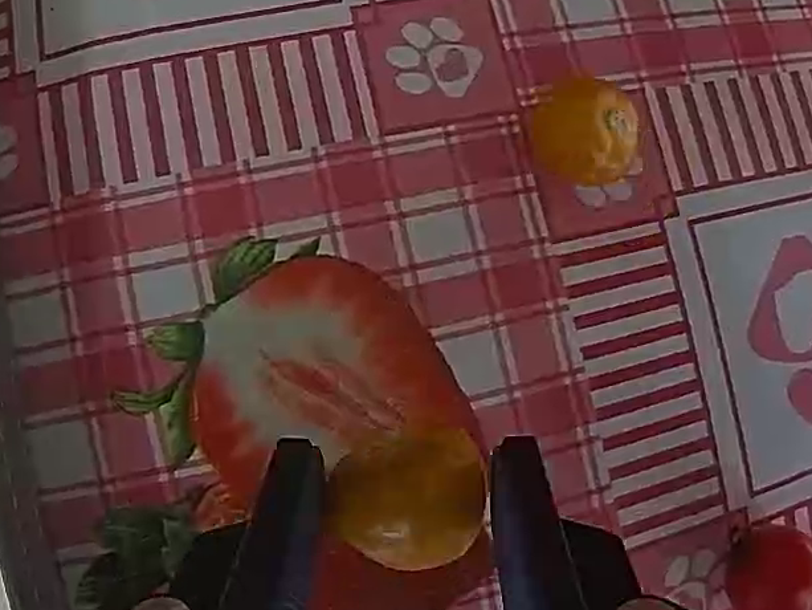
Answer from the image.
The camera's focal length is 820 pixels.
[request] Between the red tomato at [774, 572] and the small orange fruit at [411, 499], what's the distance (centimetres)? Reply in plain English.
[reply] roughly 8.6 cm
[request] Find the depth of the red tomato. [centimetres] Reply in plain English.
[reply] The camera is 14.5 cm from the red tomato.
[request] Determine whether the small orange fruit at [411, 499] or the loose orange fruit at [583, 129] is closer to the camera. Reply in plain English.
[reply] The small orange fruit is closest.
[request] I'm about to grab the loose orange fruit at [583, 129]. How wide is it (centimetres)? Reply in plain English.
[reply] Just about 2.4 cm.
